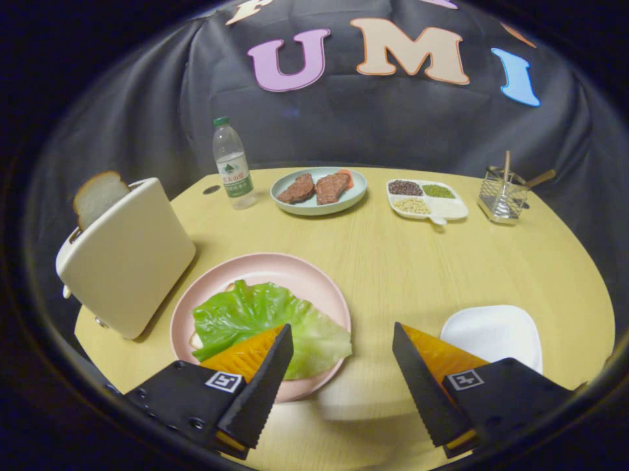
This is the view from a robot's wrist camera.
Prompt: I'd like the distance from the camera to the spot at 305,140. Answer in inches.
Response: 27.1 inches

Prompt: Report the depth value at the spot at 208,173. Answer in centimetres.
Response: 81.4 centimetres

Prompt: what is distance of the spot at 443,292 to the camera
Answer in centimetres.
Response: 22.4 centimetres

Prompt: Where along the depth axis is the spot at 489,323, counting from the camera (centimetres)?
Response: 16.3 centimetres

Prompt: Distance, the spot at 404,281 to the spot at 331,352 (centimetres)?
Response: 14.2 centimetres

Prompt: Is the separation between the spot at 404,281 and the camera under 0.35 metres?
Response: yep

